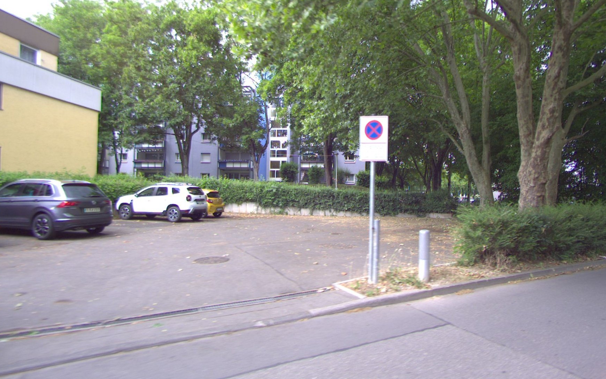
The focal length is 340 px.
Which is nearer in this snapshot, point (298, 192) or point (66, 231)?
point (66, 231)

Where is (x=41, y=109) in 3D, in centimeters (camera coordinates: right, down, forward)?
(-1284, -379, 1730)

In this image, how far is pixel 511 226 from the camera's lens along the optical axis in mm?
6376

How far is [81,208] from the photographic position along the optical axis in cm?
976

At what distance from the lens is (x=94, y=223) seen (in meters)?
10.5

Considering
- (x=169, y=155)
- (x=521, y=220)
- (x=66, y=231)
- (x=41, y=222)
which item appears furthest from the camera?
(x=169, y=155)

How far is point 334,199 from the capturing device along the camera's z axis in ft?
68.5

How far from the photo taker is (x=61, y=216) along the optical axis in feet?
31.5

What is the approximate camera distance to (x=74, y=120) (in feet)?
62.4

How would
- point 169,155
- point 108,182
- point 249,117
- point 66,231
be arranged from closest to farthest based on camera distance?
point 66,231, point 108,182, point 249,117, point 169,155

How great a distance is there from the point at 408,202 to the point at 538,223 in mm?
13519

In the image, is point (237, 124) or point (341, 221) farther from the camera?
point (237, 124)

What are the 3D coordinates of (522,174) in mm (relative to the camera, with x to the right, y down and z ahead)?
(6473, -430, 9932)

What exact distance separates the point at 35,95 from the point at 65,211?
1084 cm

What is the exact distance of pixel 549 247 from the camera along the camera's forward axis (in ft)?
24.7

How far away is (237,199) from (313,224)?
32.4 feet

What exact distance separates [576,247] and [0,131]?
21494 millimetres

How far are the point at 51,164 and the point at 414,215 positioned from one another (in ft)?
62.3

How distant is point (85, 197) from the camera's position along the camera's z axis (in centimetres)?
1022

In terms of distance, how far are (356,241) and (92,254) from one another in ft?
20.9

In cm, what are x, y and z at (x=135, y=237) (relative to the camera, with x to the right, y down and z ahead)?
(-485, 134, 1015)

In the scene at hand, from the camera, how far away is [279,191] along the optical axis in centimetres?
2167

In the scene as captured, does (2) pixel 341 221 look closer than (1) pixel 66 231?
No
